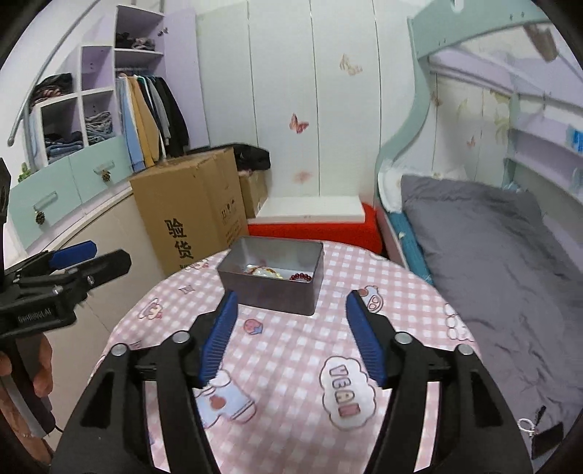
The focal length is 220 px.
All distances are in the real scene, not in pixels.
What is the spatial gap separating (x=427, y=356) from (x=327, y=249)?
376 mm

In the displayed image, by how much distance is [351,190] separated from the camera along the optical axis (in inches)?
57.75

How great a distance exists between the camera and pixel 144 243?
0.989m

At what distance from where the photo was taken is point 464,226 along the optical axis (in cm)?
79.2

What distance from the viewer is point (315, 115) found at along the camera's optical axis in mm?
1234

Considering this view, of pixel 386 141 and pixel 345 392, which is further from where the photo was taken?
pixel 386 141

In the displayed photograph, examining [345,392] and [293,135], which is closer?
[345,392]

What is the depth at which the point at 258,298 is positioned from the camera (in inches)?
12.54

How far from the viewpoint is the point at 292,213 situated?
51.81 inches

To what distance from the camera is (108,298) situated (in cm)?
74.1

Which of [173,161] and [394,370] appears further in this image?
[173,161]

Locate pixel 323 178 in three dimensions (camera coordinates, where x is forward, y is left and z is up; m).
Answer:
(1.451, -0.217, 0.391)

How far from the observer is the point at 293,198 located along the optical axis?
1.501m

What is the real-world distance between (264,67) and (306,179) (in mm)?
807

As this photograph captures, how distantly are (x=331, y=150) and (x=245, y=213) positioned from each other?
26.15 inches

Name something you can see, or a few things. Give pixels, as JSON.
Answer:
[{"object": "dark tag", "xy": [548, 441]}]

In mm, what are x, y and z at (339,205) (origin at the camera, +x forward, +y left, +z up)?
(1346, -297, 193)

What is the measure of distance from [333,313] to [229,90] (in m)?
1.454
